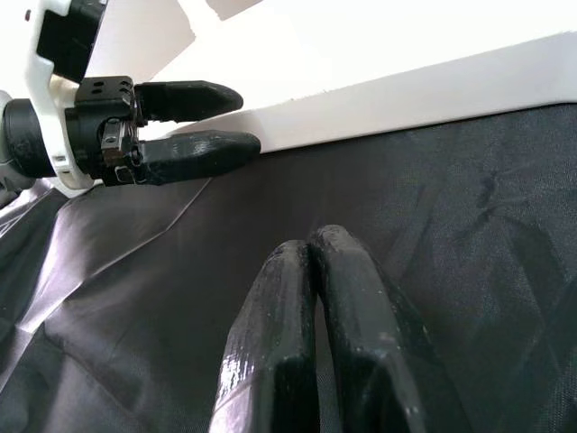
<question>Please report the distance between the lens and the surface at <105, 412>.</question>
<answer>Roughly 6.5 inches.</answer>
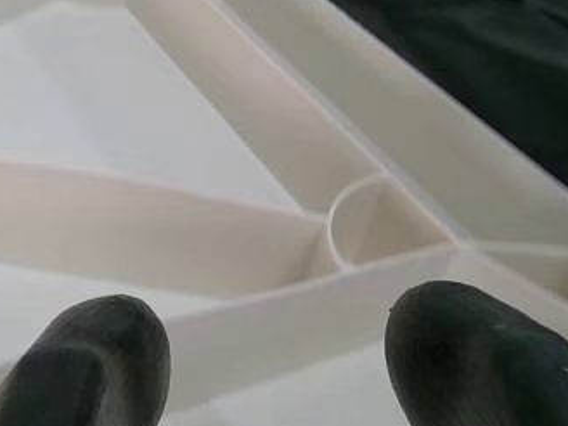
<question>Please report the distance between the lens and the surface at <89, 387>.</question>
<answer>Roughly 2.6 inches.</answer>
